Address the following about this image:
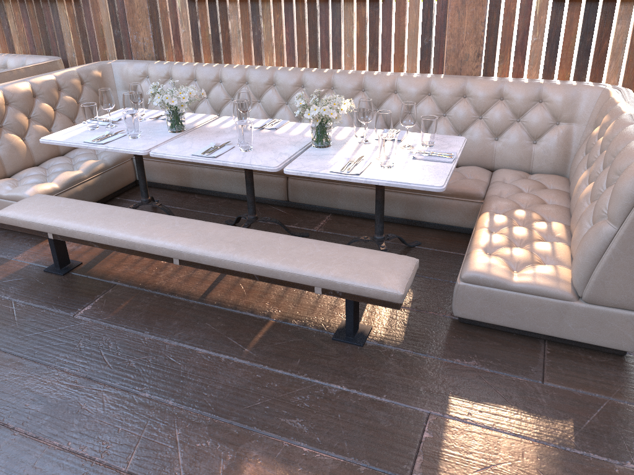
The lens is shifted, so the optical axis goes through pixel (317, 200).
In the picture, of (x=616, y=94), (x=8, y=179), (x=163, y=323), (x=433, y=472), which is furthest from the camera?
(x=8, y=179)

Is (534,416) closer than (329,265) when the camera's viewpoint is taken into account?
Yes

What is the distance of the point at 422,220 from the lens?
11.5 feet

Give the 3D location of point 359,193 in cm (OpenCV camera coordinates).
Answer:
(28, -5, 361)

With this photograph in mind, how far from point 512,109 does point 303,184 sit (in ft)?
4.81

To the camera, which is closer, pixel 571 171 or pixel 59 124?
pixel 571 171

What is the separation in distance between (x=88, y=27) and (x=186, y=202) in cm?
212

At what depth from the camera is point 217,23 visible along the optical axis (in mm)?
4425

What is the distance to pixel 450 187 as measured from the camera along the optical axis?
339cm

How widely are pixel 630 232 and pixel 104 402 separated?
219 centimetres

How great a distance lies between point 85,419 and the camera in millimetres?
2130

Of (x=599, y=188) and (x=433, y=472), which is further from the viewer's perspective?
(x=599, y=188)

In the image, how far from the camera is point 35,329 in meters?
2.67

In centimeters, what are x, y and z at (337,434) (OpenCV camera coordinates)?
(8, 87, 203)

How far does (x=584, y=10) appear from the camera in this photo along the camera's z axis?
11.2 feet

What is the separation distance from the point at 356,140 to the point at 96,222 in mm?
1461

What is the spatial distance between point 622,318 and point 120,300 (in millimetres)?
2383

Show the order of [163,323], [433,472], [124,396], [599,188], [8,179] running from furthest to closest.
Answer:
1. [8,179]
2. [163,323]
3. [599,188]
4. [124,396]
5. [433,472]

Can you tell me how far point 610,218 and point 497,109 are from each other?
5.15 ft

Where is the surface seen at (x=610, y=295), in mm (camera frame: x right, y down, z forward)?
(1215, 395, 2265)

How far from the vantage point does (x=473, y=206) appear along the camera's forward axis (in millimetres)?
3344

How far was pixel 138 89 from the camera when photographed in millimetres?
3505

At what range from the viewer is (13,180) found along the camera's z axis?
12.1 feet
